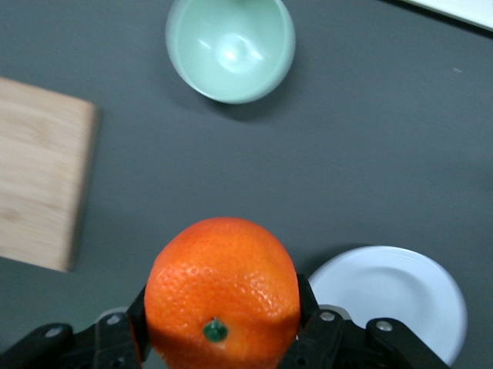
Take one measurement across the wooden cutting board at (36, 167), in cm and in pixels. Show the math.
Actual size ≈ 23.5 cm
Opposite edges: (20, 260), (50, 91)
Size in pixels = √((50 − 20)² + (260 − 91)²) = 172 px
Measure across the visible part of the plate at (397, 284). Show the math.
Actual size ≈ 21.1 cm
Opposite edges: (326, 262), (466, 323)
Size in pixels = √((466 − 326)² + (323 − 262)²) = 153 px
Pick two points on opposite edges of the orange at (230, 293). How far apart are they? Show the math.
Actual size ≈ 6.3 cm
Opposite edges: (145, 293), (298, 293)
Size in pixels = 298 − 145 = 153 px
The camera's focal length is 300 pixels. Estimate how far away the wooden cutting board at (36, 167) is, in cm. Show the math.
Distance from the camera = focal length × actual size ÷ size in pixels = 300 × 23.5 ÷ 172 = 41.0 cm
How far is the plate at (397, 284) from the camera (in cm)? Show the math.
Distance from the camera = focal length × actual size ÷ size in pixels = 300 × 21.1 ÷ 153 = 41.4 cm
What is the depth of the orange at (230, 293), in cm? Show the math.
Distance from the camera = focal length × actual size ÷ size in pixels = 300 × 6.3 ÷ 153 = 12.4 cm
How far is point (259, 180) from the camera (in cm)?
40.0
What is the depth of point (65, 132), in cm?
38.4
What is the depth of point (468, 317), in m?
0.42
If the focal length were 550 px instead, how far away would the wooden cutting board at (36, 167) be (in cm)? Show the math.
Distance from the camera = focal length × actual size ÷ size in pixels = 550 × 23.5 ÷ 172 = 75.1 cm
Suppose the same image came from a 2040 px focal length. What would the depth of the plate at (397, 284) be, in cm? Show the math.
Distance from the camera = focal length × actual size ÷ size in pixels = 2040 × 21.1 ÷ 153 = 281.3 cm
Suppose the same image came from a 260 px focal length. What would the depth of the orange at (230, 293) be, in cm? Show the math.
Distance from the camera = focal length × actual size ÷ size in pixels = 260 × 6.3 ÷ 153 = 10.7 cm
